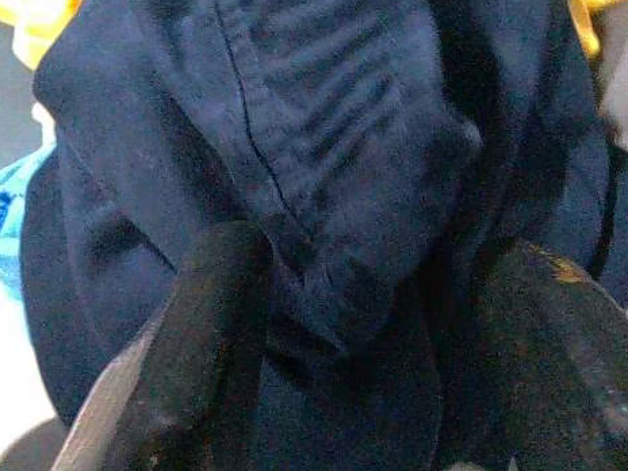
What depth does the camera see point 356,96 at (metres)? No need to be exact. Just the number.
0.11
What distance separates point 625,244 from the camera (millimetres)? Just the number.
176
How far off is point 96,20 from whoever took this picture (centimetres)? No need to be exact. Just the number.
15
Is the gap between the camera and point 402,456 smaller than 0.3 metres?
yes
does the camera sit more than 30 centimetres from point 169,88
no
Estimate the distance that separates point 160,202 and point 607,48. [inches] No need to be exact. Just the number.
11
